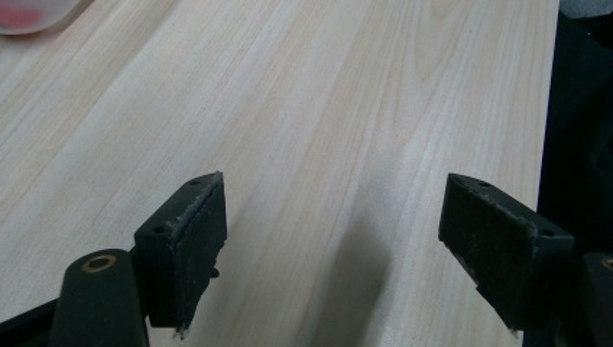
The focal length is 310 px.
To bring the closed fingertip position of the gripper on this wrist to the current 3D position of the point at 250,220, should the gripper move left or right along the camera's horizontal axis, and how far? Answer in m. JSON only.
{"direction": "left", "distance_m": 0.031}

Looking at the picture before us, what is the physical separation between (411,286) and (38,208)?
0.138m

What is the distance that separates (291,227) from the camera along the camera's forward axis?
12.1 centimetres

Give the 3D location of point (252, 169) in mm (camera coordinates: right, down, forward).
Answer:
(-22, -2, 125)

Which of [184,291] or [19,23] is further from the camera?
[19,23]

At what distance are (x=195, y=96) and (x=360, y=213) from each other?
3.29 inches

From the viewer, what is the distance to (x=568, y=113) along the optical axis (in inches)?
9.50

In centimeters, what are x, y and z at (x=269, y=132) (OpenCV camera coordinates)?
(-1.5, -1.7, 13.1)

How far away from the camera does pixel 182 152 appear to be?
12.2 centimetres

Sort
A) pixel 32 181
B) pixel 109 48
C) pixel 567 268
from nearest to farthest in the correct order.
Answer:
pixel 567 268 → pixel 32 181 → pixel 109 48

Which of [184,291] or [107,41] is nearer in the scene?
[184,291]

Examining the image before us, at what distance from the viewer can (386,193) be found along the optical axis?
13.2 cm

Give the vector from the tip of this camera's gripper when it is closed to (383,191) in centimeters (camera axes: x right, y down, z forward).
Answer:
(2.3, 0.0, 1.8)

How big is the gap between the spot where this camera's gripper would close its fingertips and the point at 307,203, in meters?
0.015

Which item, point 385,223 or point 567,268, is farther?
point 385,223

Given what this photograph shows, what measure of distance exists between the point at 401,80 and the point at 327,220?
79 millimetres

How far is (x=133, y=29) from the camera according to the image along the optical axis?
0.135 metres

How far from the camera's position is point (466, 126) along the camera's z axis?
0.491 ft

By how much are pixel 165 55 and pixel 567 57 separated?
310mm

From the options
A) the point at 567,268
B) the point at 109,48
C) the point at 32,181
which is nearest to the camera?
the point at 567,268

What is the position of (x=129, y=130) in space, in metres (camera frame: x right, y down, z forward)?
(-0.069, -0.017, 0.121)

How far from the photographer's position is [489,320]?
12.3 cm

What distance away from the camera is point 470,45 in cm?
16.6

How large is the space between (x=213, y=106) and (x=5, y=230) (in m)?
0.082

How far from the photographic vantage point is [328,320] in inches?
4.45

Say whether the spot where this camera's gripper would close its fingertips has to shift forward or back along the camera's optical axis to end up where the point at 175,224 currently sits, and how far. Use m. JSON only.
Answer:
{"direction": "back", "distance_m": 0.049}
